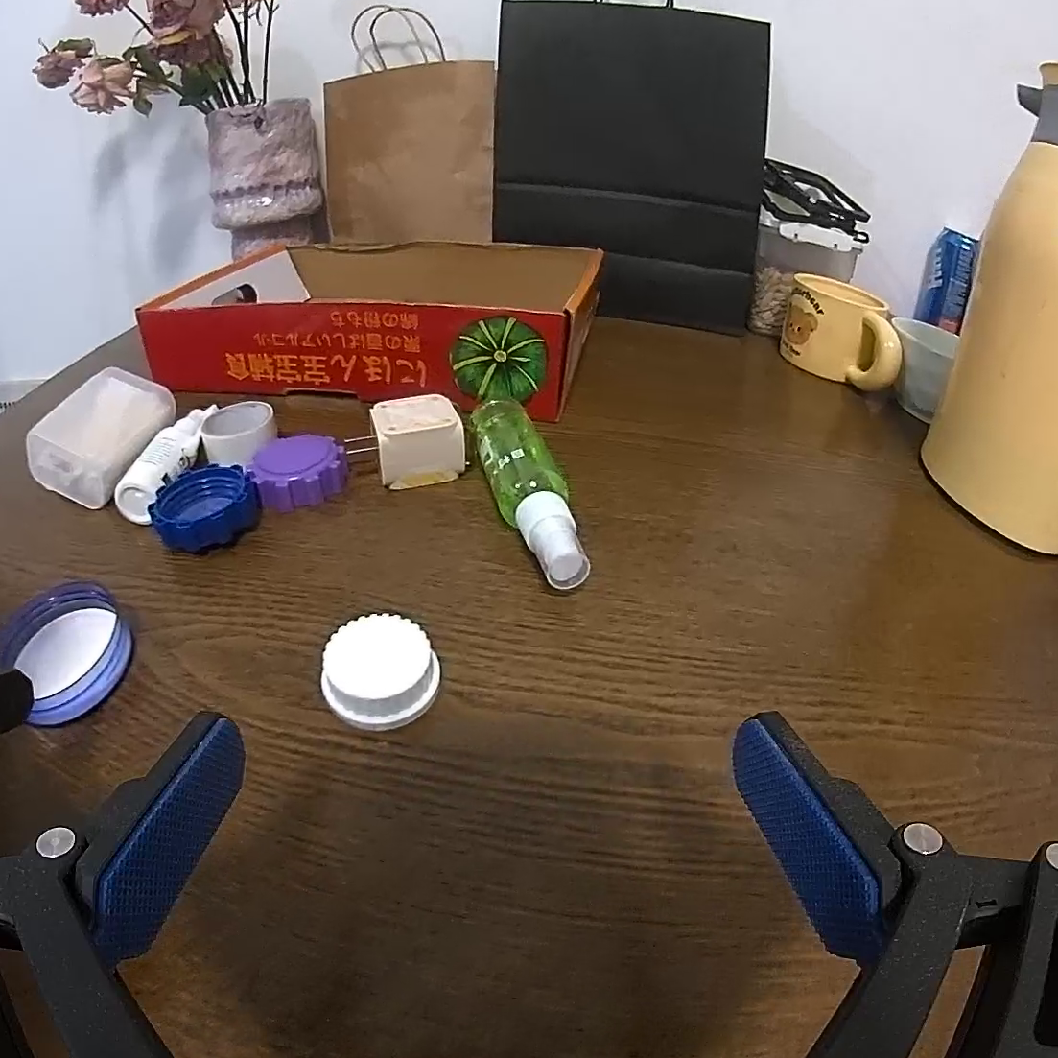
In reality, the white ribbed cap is 3.9 centimetres wide.
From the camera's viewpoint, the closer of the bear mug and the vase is the bear mug.
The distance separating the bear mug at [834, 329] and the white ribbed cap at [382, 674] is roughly 45.5 centimetres.
